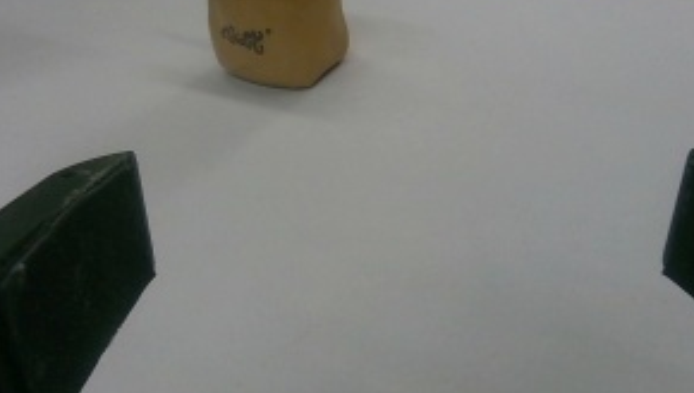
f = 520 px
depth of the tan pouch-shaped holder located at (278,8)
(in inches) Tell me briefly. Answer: 11.1 in or so.
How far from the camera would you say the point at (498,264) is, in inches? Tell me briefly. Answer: Depth: 7.8 in.
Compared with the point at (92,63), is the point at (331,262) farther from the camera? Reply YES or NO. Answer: NO
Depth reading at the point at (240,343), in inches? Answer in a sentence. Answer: It's roughly 7.3 in from the lens.
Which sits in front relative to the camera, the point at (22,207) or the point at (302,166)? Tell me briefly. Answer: Closer: the point at (22,207)
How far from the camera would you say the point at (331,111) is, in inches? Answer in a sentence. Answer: That's 11.6 in.
